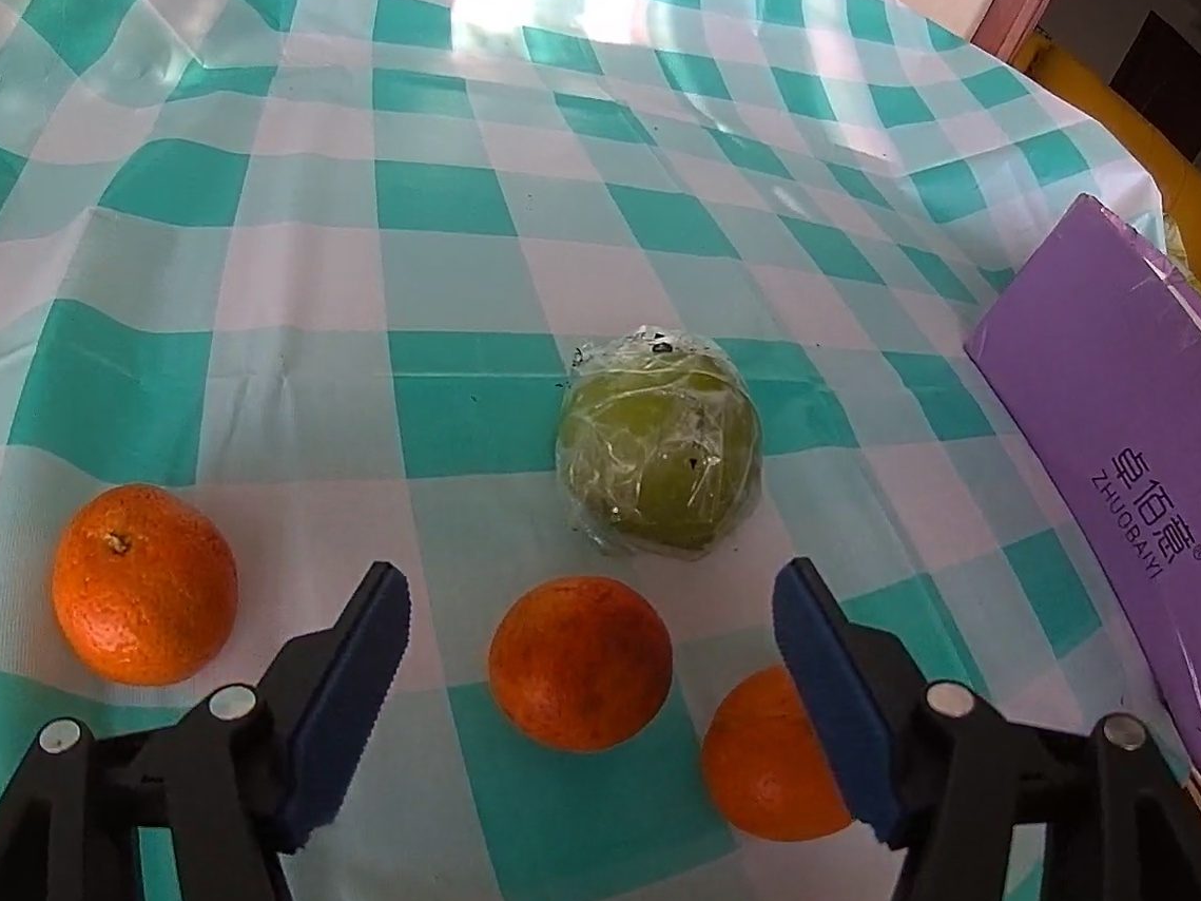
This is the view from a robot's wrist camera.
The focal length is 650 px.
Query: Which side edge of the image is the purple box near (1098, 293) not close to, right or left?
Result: Left
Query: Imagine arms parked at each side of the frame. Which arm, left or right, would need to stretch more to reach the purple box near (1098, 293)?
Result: Left
